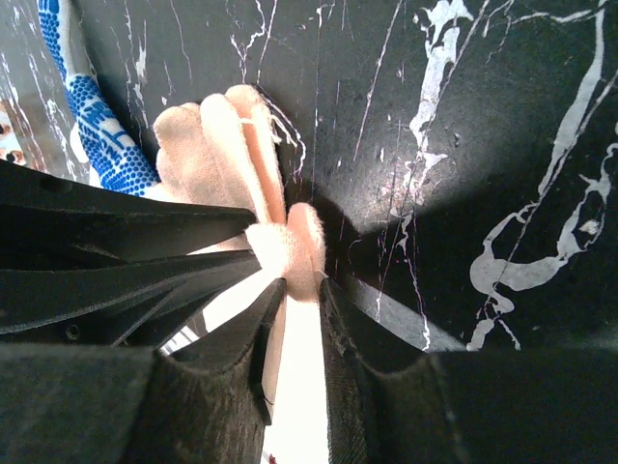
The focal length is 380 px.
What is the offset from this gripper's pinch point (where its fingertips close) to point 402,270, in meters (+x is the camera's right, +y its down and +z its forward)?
(0.036, -0.007, -0.013)

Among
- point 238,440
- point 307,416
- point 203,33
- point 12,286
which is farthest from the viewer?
point 307,416

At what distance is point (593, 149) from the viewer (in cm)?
8.4

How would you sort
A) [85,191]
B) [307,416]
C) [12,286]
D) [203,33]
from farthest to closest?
[307,416] → [203,33] → [85,191] → [12,286]

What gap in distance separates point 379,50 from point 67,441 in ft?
0.38

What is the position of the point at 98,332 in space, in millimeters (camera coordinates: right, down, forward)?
(-85, 38, 151)

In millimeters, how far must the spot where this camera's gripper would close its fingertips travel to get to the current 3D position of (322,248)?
16

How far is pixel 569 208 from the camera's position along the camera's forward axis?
3.60 inches

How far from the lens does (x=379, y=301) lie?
0.494 feet

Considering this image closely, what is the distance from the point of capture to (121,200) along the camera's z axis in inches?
5.84

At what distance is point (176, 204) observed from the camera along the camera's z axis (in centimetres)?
15.8

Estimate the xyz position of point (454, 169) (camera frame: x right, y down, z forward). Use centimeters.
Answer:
(4.1, -1.9, 10.8)

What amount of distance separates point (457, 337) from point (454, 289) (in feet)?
0.06

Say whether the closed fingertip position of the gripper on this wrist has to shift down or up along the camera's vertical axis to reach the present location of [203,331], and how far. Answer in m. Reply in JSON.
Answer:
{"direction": "down", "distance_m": 0.057}

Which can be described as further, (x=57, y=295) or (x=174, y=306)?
(x=174, y=306)

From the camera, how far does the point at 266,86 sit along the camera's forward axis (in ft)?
0.49

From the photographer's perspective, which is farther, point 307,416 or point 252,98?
point 307,416

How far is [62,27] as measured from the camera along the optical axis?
243 millimetres

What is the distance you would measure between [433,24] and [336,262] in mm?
93

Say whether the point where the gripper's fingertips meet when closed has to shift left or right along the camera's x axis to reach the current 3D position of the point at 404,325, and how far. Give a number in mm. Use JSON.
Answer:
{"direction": "right", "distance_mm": 39}

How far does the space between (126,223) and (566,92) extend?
14.9cm

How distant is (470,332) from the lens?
126mm

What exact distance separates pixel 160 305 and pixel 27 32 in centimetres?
32.8

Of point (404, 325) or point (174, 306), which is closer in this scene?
point (404, 325)

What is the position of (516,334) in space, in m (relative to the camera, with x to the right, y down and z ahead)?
(0.063, 0.030, 0.114)

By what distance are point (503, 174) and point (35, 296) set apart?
14.2 centimetres

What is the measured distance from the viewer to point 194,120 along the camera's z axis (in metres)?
0.18
